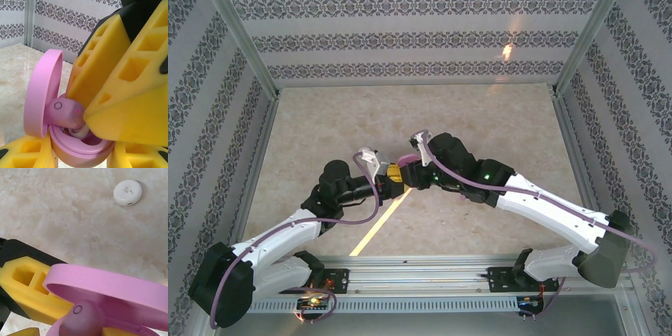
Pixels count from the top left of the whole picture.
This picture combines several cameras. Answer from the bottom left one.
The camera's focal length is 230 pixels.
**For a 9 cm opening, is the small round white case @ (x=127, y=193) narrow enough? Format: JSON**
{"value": true}

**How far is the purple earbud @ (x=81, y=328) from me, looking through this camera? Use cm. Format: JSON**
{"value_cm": 8.6}

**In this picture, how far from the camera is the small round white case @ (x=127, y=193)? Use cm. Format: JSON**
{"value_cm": 39.1}

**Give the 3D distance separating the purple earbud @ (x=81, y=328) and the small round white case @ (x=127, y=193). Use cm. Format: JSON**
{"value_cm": 34.6}

